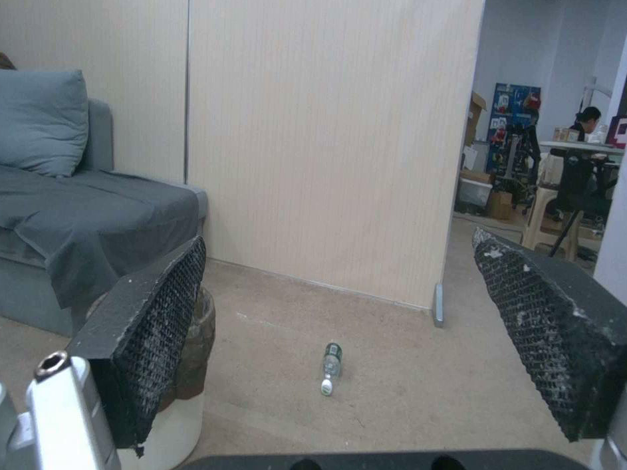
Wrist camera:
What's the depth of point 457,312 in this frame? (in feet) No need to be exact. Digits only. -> 5
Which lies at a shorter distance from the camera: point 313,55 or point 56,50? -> point 313,55
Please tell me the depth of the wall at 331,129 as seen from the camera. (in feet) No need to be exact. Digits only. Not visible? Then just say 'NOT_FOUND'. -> 5
